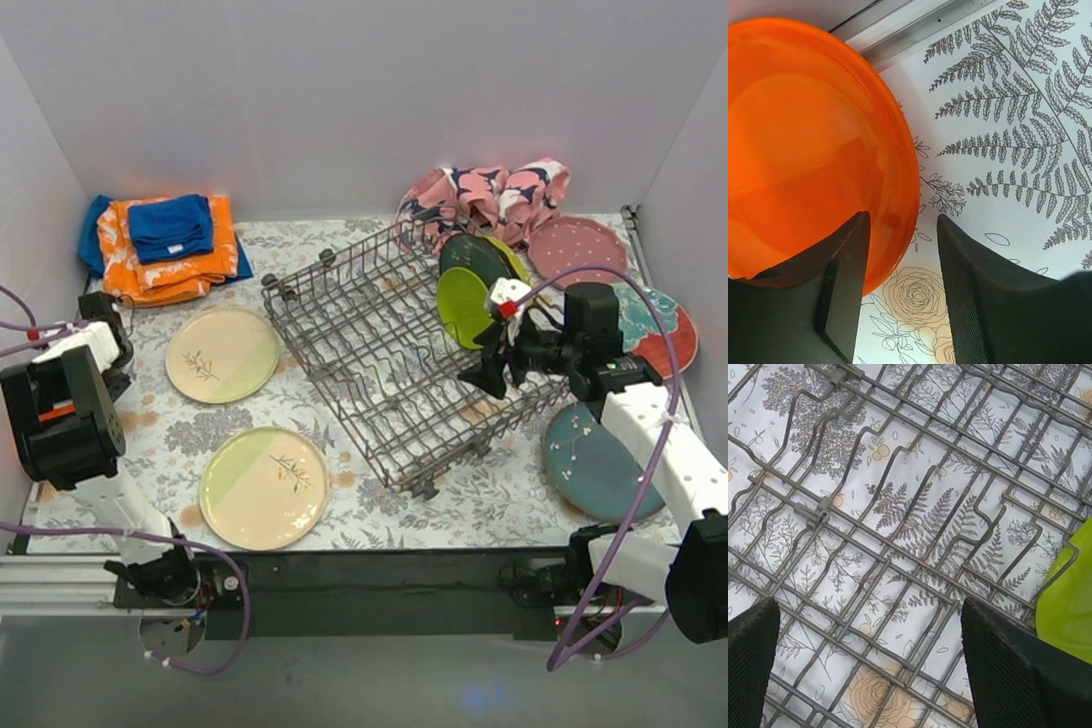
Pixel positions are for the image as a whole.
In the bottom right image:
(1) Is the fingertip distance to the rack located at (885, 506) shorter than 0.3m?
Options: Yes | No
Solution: Yes
